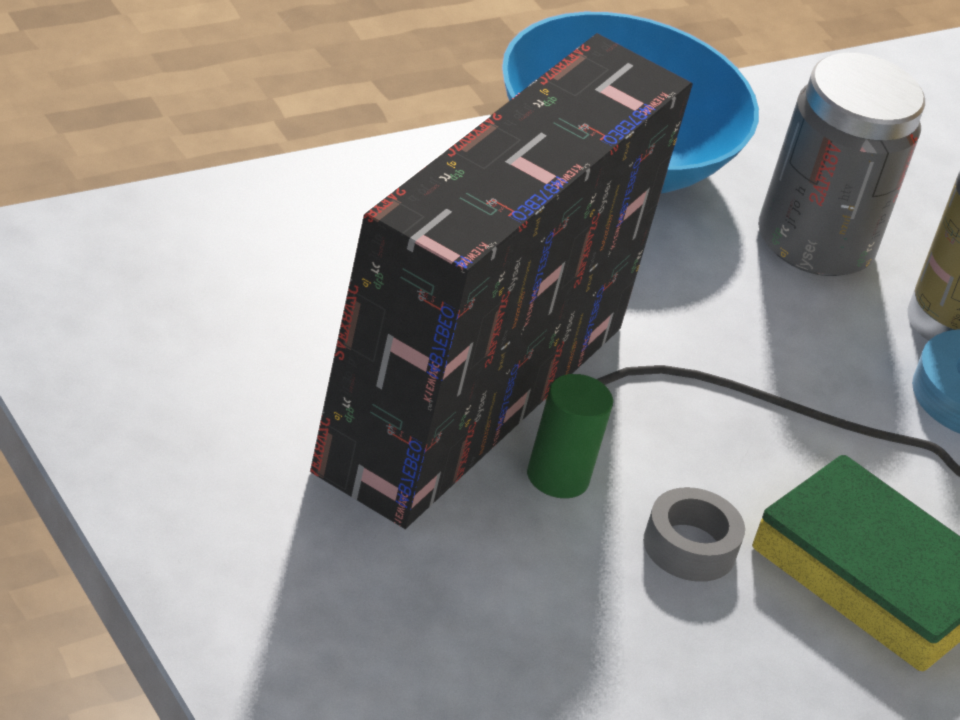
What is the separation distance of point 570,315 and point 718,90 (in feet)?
0.93

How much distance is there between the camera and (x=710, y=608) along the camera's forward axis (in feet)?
4.63

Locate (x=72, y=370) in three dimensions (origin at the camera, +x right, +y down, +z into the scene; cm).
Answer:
(-21.0, 0.5, 145.5)

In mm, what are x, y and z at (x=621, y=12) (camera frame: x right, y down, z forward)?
(174, -428, 3484)

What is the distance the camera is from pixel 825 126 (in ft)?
5.17

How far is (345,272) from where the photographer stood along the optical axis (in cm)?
155.7

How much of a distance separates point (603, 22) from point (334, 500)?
1.402 feet

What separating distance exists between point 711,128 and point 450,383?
1.296ft

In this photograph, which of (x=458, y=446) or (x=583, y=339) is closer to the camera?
(x=458, y=446)

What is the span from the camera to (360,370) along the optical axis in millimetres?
1374

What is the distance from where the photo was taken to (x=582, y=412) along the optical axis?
4.649ft

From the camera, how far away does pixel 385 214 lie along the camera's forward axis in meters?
1.32

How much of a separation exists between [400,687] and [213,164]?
1.82 m

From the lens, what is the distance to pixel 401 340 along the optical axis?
1349 mm

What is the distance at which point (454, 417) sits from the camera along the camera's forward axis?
54.78 inches

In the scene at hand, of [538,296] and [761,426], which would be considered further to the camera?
[761,426]

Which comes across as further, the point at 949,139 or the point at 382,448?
the point at 949,139
